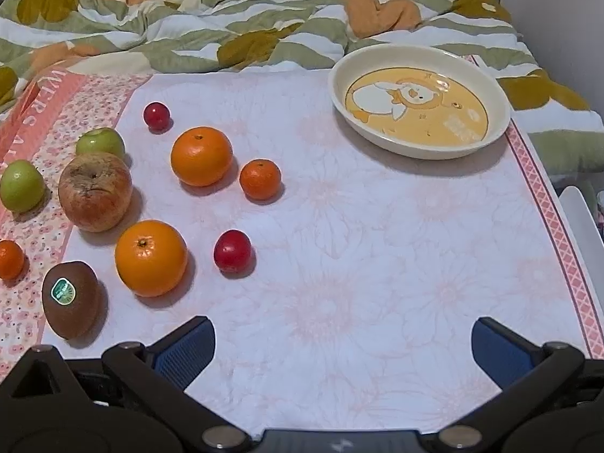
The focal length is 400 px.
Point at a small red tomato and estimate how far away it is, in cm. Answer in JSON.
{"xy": [232, 255], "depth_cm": 29.6}
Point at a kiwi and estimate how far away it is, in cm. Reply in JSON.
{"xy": [73, 301], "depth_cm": 24.7}
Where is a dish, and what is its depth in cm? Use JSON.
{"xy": [418, 101], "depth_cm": 44.1}
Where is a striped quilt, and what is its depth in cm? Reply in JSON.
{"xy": [226, 13], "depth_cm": 95.6}
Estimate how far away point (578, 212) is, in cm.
32.6
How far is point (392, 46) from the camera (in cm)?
46.4
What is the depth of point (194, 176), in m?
0.339
